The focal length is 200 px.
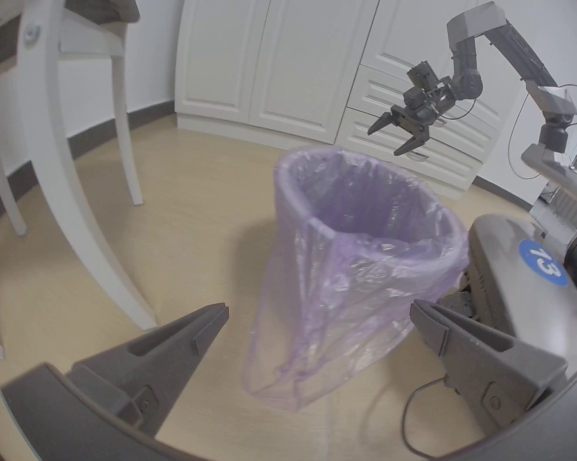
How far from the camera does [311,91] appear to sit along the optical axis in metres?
0.672

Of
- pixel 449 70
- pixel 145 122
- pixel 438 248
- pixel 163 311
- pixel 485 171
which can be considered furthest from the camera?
pixel 485 171

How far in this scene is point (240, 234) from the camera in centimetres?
45.8

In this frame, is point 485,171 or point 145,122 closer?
point 145,122

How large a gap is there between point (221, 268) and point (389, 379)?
360mm

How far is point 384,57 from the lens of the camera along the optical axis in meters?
0.522

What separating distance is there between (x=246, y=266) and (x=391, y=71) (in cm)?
84.1

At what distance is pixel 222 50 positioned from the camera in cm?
60.3

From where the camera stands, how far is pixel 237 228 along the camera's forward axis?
18.39 inches

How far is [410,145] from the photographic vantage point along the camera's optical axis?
32.5cm

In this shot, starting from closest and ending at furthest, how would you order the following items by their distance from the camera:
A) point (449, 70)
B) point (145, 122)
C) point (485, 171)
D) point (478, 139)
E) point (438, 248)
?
point (438, 248) → point (449, 70) → point (478, 139) → point (145, 122) → point (485, 171)

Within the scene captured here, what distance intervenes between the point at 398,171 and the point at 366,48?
0.642 metres

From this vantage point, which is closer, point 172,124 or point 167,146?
point 167,146

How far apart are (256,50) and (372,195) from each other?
0.757 metres

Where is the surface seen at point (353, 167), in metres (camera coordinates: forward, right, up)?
(0.294, 0.102, 0.100)

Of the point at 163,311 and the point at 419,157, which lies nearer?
the point at 163,311

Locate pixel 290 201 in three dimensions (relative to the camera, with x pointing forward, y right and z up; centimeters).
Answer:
(16.4, 0.1, 2.4)

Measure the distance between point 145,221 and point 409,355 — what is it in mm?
618

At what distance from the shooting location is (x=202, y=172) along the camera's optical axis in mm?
622

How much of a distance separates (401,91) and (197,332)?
0.922 metres

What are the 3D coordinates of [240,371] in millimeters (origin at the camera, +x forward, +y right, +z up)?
(260, -74, -206)

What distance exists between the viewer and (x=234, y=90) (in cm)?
71.5

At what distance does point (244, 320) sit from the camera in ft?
1.047
